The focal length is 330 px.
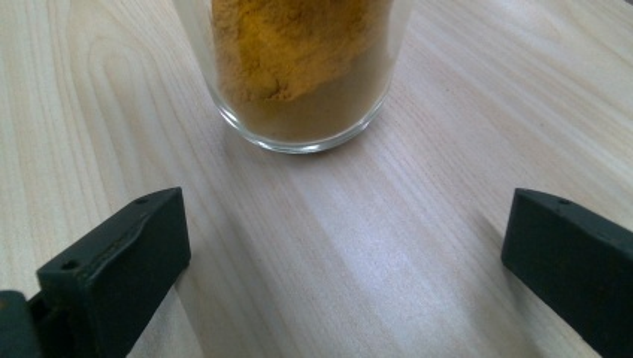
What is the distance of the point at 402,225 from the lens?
0.12 m

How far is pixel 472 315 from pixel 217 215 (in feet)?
0.32

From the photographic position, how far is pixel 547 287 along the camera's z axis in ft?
0.26

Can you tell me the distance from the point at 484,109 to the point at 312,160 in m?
0.09

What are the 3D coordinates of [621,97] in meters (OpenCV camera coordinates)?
(0.151, -0.040, 0.159)

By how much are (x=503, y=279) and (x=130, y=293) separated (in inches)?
4.64

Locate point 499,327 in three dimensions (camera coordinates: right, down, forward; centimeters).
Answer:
(6.2, 5.0, 10.9)

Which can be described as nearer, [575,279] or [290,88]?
[575,279]

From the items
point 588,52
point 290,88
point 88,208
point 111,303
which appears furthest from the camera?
point 588,52

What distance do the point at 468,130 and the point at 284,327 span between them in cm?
11.5

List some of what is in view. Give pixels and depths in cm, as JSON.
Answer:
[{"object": "jar", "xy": [299, 73], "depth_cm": 9.8}]

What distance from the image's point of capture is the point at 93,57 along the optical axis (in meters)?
0.16

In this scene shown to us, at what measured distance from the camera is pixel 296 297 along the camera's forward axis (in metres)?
0.11

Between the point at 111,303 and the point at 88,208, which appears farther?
the point at 88,208

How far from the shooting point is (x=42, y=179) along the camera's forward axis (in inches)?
5.15

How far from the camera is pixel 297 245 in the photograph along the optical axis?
0.12 metres

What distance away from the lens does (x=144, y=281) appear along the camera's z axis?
0.233 ft

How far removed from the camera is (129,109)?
0.489 feet
